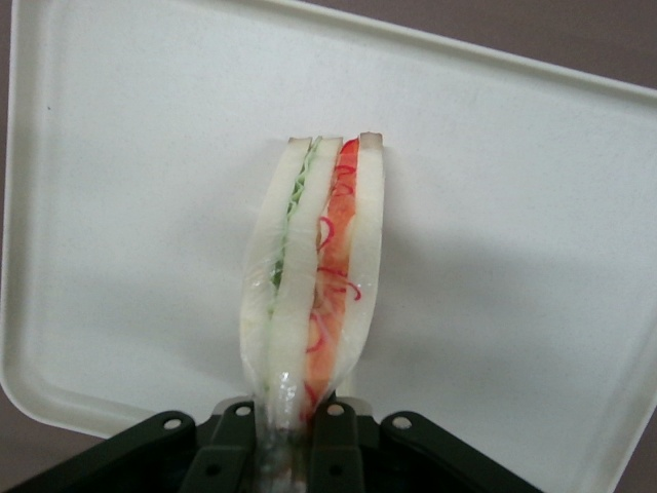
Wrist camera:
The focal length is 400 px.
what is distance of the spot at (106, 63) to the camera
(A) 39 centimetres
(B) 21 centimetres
B
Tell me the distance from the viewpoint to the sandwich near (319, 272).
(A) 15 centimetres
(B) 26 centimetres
A
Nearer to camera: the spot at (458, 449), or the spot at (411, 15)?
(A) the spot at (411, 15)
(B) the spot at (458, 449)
B
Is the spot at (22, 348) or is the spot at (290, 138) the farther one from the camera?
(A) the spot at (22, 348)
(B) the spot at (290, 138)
A
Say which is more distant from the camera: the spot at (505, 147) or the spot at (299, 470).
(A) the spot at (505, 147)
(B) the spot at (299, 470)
A
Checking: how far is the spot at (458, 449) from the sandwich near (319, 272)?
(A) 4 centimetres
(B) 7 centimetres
B
